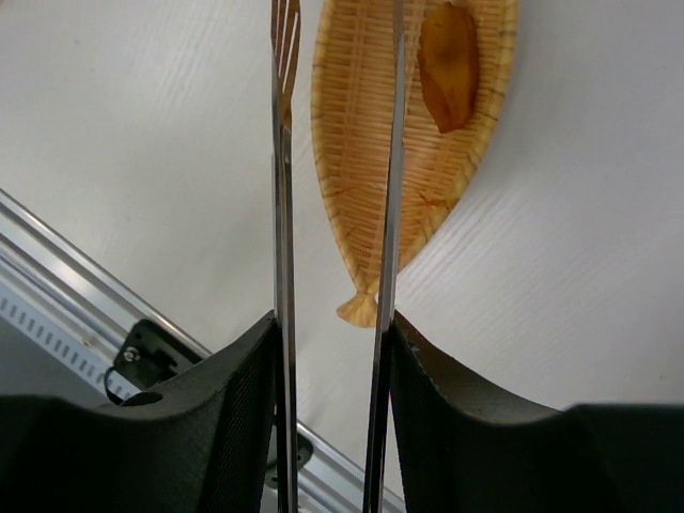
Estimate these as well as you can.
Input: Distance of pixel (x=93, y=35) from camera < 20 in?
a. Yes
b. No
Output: a
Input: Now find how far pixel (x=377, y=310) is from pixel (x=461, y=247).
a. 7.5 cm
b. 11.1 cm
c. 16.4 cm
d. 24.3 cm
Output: a
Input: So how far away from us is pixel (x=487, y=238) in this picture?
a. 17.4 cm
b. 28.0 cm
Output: b
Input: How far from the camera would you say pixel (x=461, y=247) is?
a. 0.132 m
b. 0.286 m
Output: b
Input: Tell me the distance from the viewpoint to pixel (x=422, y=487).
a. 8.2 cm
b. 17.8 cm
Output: a
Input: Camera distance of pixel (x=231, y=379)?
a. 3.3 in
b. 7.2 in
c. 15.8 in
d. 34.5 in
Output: a
